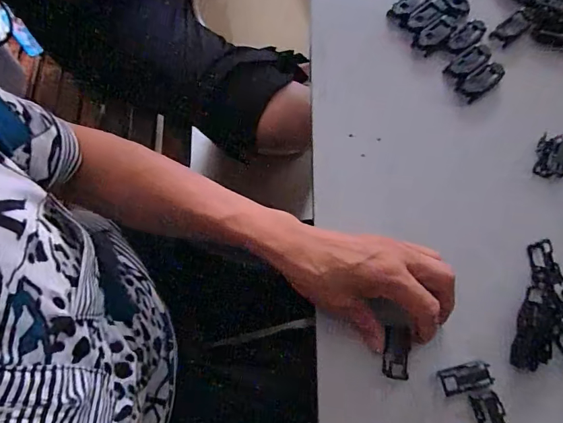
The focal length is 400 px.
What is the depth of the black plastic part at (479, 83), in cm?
39.8
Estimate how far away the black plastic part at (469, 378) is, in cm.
31.0
